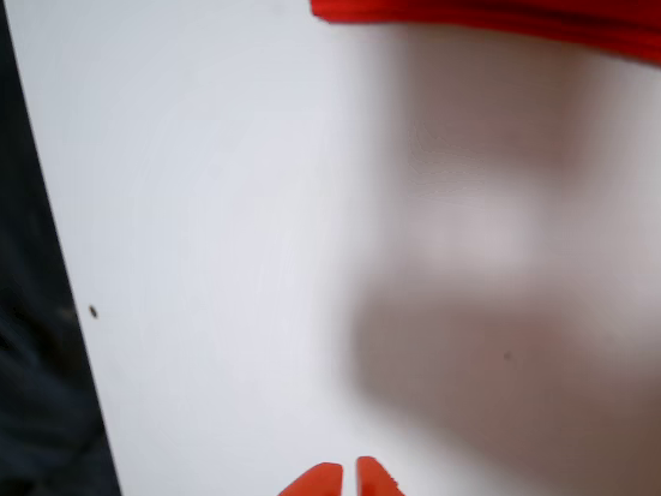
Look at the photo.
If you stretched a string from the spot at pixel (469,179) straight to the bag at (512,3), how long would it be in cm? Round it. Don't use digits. three centimetres
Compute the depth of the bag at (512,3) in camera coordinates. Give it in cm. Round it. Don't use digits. eight centimetres
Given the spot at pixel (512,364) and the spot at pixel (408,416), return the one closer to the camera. the spot at pixel (512,364)
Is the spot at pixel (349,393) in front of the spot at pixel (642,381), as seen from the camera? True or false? false
